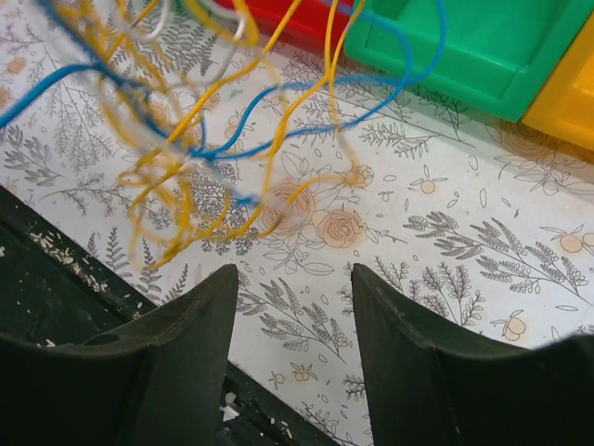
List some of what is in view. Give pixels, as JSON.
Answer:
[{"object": "cables", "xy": [200, 139]}]

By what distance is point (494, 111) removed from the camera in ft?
0.708

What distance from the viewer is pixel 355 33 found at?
235 mm

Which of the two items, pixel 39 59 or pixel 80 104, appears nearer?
pixel 80 104

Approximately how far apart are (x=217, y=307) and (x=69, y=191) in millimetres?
261

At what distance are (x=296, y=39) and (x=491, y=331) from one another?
0.255 meters

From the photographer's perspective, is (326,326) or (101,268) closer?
(326,326)

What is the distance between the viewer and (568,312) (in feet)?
0.683

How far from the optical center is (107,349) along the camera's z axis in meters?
0.063

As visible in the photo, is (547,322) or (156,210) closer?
(547,322)

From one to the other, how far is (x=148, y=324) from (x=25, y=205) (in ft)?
1.046

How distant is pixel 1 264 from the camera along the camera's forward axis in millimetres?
308

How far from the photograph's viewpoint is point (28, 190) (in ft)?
1.032

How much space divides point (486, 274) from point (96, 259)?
0.296 m

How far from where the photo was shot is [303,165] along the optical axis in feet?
0.870

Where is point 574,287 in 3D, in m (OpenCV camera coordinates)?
(0.162, 0.035, 0.211)

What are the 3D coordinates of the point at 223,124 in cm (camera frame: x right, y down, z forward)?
(-5.9, -8.1, 28.8)

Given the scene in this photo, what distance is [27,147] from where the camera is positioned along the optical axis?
32.7 centimetres
